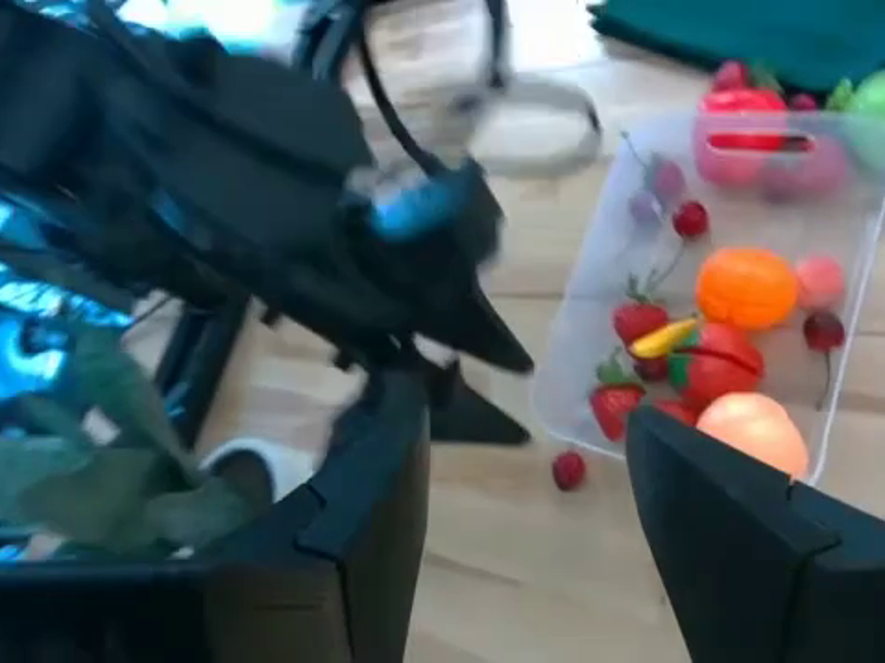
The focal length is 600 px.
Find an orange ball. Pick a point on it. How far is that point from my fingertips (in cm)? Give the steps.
Where the fingertips would meet: at (546, 433), depth: about 10.9 cm
Orange ball: at (745, 285), depth: about 31.9 cm
Ahead = object depth - fingertip depth = 31.9 - 10.9 = 21.0 cm
Right of the fingertips: about 12.6 cm
Down from the fingertips: about -4.3 cm
Total distance = sqrt(ahead^2 + right^2 + down^2) = sqrt(21.0^2 + 12.6^2 + (-4.3)^2) = 24.9 cm
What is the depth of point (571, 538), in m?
0.359
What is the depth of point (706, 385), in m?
0.318
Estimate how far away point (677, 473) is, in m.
0.086
